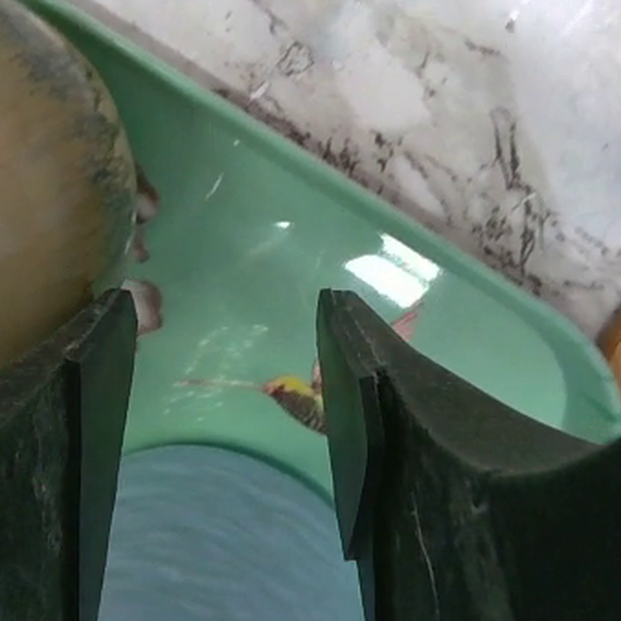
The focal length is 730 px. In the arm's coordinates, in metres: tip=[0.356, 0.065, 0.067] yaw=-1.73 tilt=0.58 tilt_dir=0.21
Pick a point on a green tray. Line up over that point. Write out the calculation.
Green tray: at (261, 226)
Going straight down, the gripper lands at: (273, 218)
Error right in the picture ≈ -0.003 m
Error up in the picture ≈ -0.004 m
Picture right, in the arm's axes = (cos(yaw), sin(yaw)) = (cos(-1.73), sin(-1.73)) = (-0.159, -0.987)
Picture up, in the arm's axes = (-sin(yaw), cos(yaw)) = (0.987, -0.159)
Move = error right * picture right + error up * picture up = -0.003 * (-0.159, -0.987) + (-0.004) * (0.987, -0.159) = (-0.003, 0.004) m
Goal = tip + move = (0.356, 0.065) + (-0.003, 0.004) = (0.353, 0.069) m
Length of the move = sqrt((-0.003)^2 + 0.004^2) = 0.005 m
Lined up before moving (within 0.02 m)? 0.005 < 0.02, so yes
